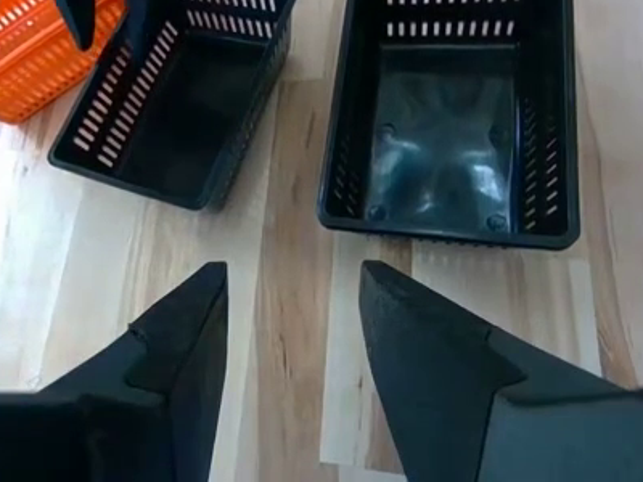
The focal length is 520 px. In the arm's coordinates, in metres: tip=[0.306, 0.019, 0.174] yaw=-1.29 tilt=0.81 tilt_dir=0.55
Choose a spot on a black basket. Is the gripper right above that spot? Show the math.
Black basket: pixel (450, 159)
Going straight down, the gripper lands at: (370, 374)
Offset right in the picture: about 0.058 m
Offset up in the picture: about 0.118 m
Picture right, in the arm's axes = (cos(yaw), sin(yaw)) = (cos(-1.29), sin(-1.29)) = (0.277, -0.961)
Picture up, in the arm's axes = (-sin(yaw), cos(yaw)) = (0.961, 0.277)
Move = offset right * picture right + offset up * picture up = 0.058 * (0.277, -0.961) + 0.118 * (0.961, 0.277) = (0.129, -0.023) m
Goal = tip + move = (0.306, 0.019) + (0.129, -0.023) = (0.435, -0.004) m
Distance to move = sqrt(0.129^2 + (-0.023)^2) = 0.131 m
Lined up (within 0.02 m)? 0.131 >= 0.02, so no
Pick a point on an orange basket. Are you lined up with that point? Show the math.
Orange basket: pixel (26, 65)
Going straight down, the gripper lands at: (370, 374)
Offset right in the picture: about -0.216 m
Offset up in the picture: about 0.210 m
Picture right, in the arm's axes = (cos(yaw), sin(yaw)) = (cos(-1.29), sin(-1.29)) = (0.277, -0.961)
Picture up, in the arm's axes = (-sin(yaw), cos(yaw)) = (0.961, 0.277)
Move = offset right * picture right + offset up * picture up = -0.216 * (0.277, -0.961) + 0.210 * (0.961, 0.277) = (0.142, 0.266) m
Goal = tip + move = (0.306, 0.019) + (0.142, 0.266) = (0.448, 0.285) m
Distance to move = sqrt(0.142^2 + 0.266^2) = 0.302 m
Lined up (within 0.02 m)? 0.302 >= 0.02, so no
